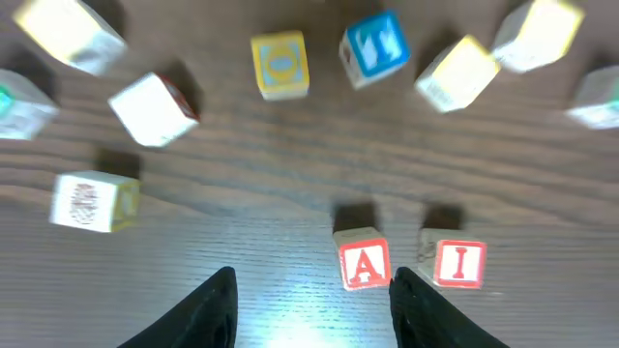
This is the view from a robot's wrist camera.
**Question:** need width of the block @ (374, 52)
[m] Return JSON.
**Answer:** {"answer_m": 0.039}

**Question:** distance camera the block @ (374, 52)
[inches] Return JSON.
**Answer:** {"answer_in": 7.1}

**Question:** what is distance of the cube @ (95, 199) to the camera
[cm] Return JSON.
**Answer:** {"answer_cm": 17.8}

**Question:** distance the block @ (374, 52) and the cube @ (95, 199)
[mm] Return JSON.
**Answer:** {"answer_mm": 181}

